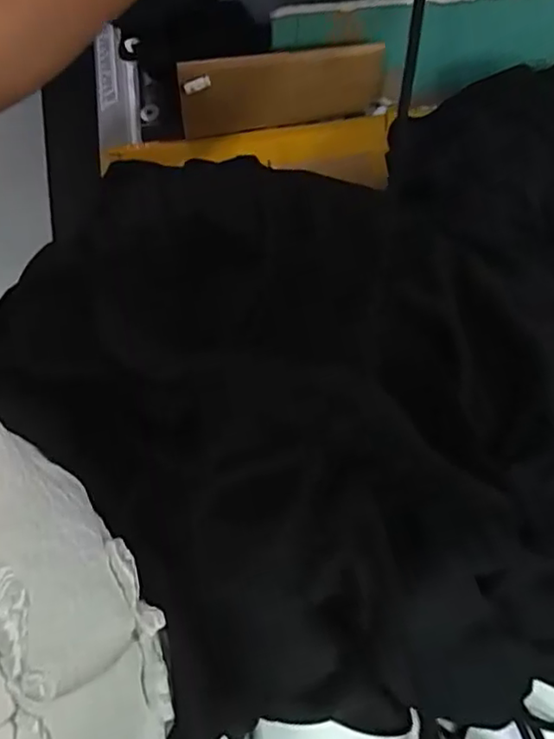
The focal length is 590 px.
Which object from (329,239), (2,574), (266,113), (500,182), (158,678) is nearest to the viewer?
(2,574)

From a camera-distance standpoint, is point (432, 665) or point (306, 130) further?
point (306, 130)

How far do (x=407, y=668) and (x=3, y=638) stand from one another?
30.0cm

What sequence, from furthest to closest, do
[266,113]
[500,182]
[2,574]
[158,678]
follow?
[266,113] → [500,182] → [158,678] → [2,574]

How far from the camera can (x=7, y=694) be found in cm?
19.6

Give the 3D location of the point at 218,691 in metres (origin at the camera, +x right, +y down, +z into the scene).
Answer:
(-0.041, 0.203, 0.406)

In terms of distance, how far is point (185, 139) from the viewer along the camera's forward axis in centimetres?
53.3

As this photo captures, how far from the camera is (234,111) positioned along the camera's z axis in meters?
0.51

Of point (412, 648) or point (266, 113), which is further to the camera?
point (266, 113)

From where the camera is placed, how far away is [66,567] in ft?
0.81

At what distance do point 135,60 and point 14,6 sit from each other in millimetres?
344

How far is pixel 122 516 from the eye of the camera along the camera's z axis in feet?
1.16

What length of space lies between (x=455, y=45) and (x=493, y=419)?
1.116ft

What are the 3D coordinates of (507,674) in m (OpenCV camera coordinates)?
(0.154, 0.203, 0.449)

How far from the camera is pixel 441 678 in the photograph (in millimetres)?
433

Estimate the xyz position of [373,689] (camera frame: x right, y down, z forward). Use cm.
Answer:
(5.9, 20.2, 41.7)

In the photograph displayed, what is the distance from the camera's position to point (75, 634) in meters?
0.24

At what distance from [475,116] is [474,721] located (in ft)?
1.52

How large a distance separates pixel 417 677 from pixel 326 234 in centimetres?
29.8

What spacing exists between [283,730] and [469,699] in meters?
0.14

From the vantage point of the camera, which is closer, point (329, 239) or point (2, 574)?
point (2, 574)

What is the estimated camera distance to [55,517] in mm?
249

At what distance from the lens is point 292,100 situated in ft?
1.68
